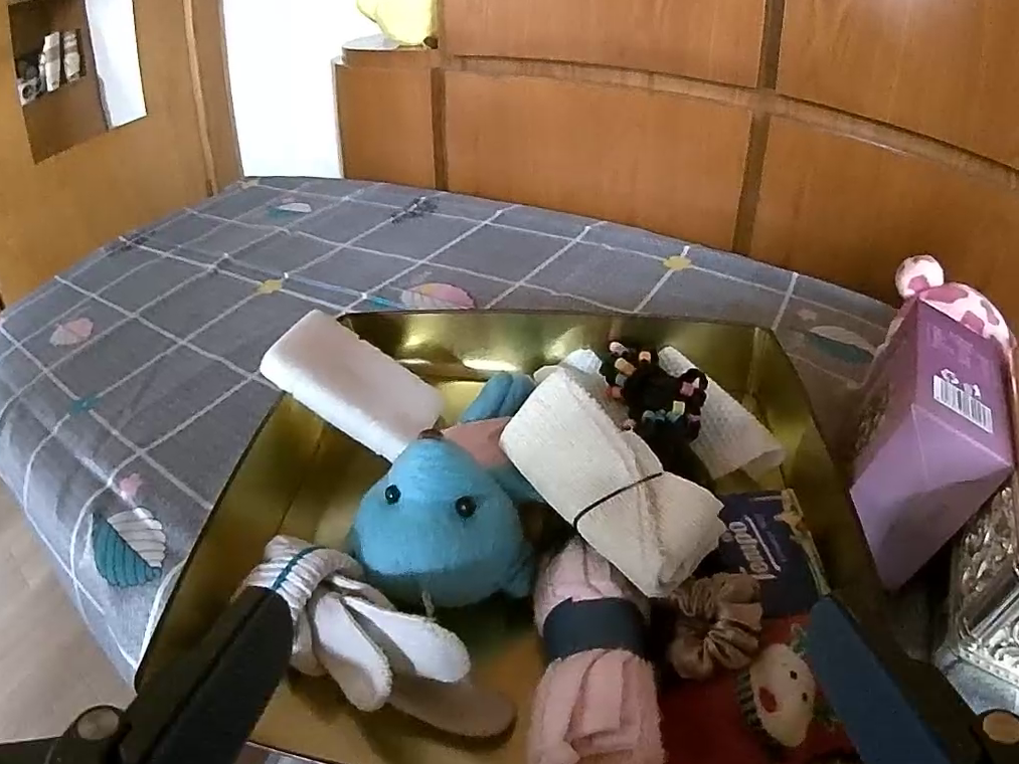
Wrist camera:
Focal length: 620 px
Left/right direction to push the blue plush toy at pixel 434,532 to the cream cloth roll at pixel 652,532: right.
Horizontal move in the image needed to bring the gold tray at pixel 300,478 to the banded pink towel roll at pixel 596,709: right.
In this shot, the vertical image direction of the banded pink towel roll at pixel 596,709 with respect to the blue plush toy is down.
